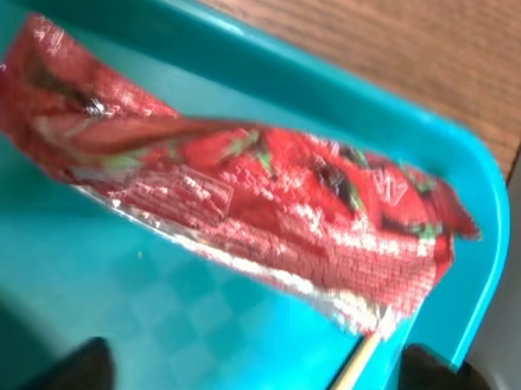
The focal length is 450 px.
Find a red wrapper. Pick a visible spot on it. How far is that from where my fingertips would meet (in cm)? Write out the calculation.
Where the fingertips would meet: at (253, 362), depth ≈ 9.5 cm
Red wrapper: at (291, 206), depth ≈ 11.0 cm
Ahead = object depth - fingertip depth = 11.0 - 9.5 = 1.5 cm
Right of the fingertips ≈ 0.9 cm
Down from the fingertips ≈ -3.3 cm
Straight-line distance = sqrt(ahead^2 + right^2 + down^2) = sqrt(1.5^2 + 0.9^2 + (-3.3)^2) = 3.7 cm
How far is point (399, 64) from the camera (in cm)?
14.8
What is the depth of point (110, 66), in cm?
11.7
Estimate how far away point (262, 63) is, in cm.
12.0
